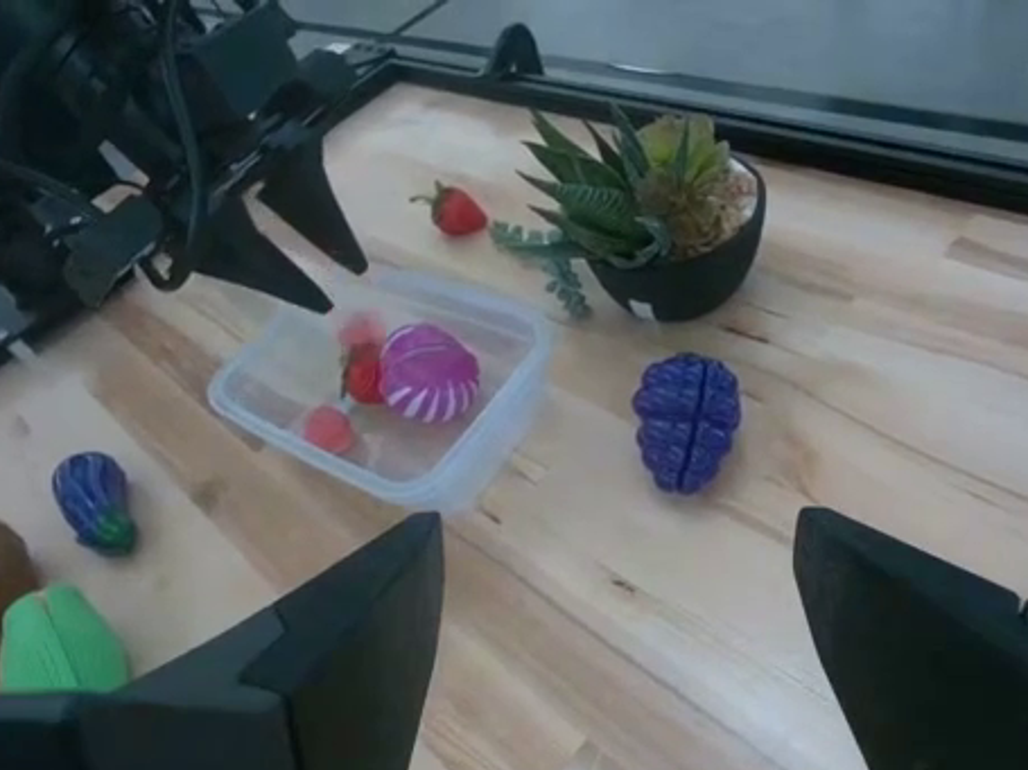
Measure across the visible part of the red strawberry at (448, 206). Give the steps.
Real size ≈ 3.8 cm
Endpoints: (434, 191), (473, 232)
Size in the image = √((473 - 434)² + (232 - 191)²) = 57 px
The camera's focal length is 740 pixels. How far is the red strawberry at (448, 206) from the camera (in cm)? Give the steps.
Depth = focal length × real size / size in the image = 740 × 3.8 / 57 = 49.3 cm
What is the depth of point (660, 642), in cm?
29.9
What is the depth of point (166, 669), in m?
0.06
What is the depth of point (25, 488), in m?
0.47
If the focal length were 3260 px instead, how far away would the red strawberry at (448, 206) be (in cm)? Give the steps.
Depth = focal length × real size / size in the image = 3260 × 3.8 / 57 = 217.3 cm
